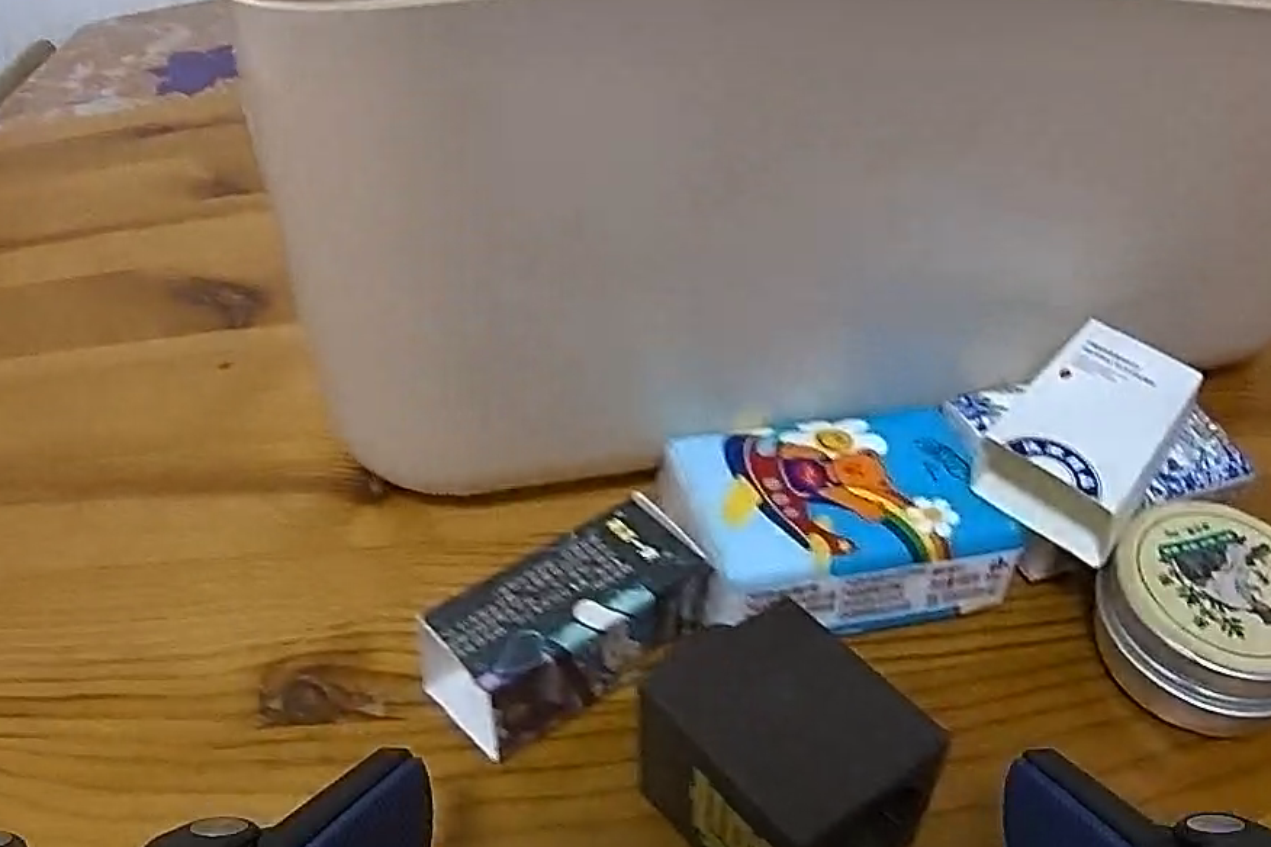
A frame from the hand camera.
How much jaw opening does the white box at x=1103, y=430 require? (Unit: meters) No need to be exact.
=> about 0.03 meters
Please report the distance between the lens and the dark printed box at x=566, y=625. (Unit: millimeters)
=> about 186 millimeters
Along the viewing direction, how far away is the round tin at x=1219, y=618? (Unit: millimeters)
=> about 196 millimeters
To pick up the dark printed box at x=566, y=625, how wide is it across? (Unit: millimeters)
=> about 29 millimeters
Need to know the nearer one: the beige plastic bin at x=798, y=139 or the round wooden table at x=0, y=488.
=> the beige plastic bin
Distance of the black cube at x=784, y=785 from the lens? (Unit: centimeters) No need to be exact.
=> about 15 centimeters
